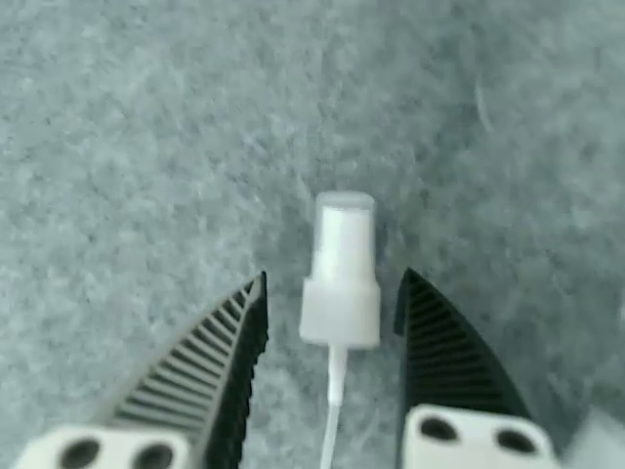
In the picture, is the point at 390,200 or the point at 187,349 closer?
the point at 187,349

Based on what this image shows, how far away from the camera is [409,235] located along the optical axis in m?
0.139

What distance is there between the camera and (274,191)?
0.497 feet

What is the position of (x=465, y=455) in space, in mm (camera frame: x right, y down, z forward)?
(24, 33, 68)

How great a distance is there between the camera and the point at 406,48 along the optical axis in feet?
0.473

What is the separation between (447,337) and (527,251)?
0.051 meters

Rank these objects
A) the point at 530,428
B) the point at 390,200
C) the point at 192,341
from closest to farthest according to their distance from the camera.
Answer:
the point at 530,428, the point at 192,341, the point at 390,200

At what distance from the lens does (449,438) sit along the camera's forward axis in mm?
74

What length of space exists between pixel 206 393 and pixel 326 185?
8.1cm

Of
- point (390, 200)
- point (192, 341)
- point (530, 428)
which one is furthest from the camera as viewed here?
point (390, 200)

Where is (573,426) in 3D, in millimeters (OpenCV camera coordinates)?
(75, 54, 127)

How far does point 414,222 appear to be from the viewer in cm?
13.9

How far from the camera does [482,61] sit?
0.139m

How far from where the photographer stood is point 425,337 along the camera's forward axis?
10.0cm

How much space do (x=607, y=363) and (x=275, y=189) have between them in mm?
114

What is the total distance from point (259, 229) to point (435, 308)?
0.221 ft

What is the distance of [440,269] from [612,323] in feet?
0.164

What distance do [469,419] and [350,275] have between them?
0.060 meters

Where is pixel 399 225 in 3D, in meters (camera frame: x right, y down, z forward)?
(0.028, -0.004, 0.140)

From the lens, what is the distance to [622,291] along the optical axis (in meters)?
0.128

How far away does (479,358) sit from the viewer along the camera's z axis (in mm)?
92

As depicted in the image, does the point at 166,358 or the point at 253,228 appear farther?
the point at 253,228

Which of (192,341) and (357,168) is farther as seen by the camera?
(357,168)
